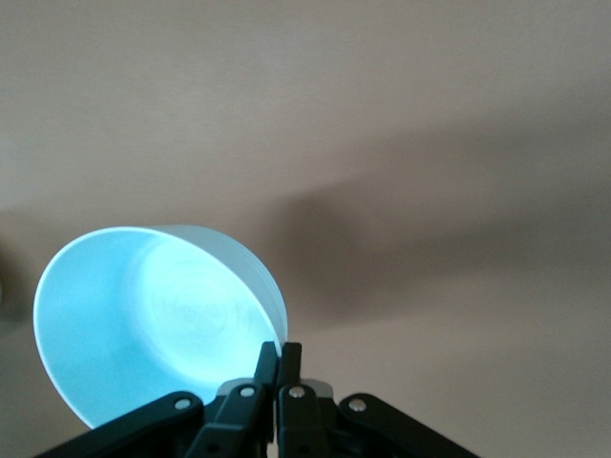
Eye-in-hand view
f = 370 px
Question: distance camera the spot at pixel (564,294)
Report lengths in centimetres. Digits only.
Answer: 28

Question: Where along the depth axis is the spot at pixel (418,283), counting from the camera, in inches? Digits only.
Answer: 12

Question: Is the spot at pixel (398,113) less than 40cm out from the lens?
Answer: yes

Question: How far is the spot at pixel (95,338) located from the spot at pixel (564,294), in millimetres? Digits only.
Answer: 322

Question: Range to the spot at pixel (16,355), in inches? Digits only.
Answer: 15

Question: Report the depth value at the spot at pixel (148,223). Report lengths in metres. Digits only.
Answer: 0.32

